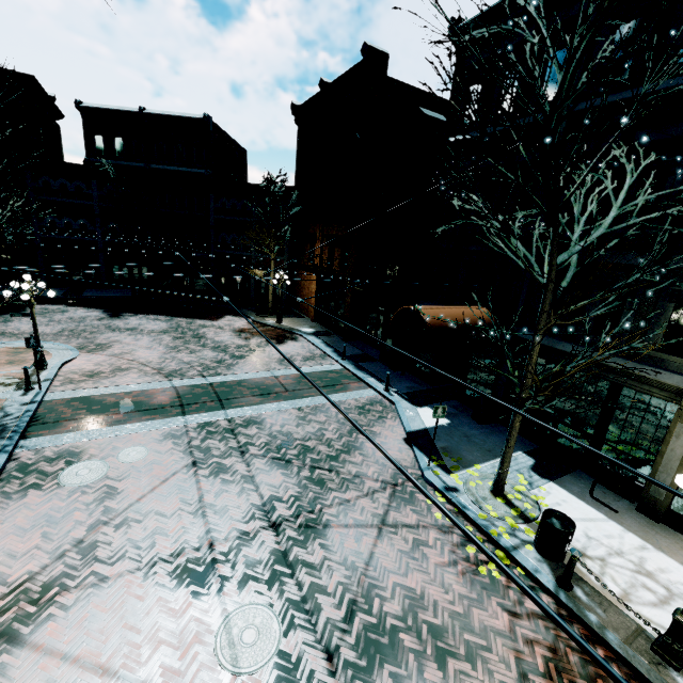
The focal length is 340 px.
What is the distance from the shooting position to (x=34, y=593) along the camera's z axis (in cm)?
578

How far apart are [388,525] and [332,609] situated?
7.71 feet

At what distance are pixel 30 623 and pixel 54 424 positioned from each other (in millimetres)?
6642

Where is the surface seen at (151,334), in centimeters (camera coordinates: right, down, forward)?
(-1094, -40, 1961)

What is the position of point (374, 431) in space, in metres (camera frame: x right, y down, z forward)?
(1.13, 3.12, 11.82)

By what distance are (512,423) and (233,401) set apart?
9.42 m

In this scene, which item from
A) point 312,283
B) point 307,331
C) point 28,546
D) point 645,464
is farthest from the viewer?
point 312,283

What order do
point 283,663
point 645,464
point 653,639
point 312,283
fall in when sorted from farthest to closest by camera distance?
1. point 312,283
2. point 645,464
3. point 653,639
4. point 283,663

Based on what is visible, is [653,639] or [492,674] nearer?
[492,674]

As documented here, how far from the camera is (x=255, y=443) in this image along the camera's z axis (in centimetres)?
1049

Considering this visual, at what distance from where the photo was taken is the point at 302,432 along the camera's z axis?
445 inches

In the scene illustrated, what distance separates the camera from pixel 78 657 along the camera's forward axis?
5.00 meters

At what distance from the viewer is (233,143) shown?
3256 centimetres

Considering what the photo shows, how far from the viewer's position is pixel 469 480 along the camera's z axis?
31.2 feet

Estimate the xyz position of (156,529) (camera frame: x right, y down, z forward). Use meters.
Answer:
(-3.91, 3.98, 7.21)

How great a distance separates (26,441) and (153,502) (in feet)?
15.8

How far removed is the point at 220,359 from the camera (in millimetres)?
16906

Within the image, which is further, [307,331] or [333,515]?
[307,331]

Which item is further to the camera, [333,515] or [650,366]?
[650,366]

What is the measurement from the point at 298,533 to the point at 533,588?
4.85 m

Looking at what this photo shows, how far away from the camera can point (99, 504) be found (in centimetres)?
771

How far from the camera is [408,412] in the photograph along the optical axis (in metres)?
13.1

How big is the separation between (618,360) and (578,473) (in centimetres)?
368
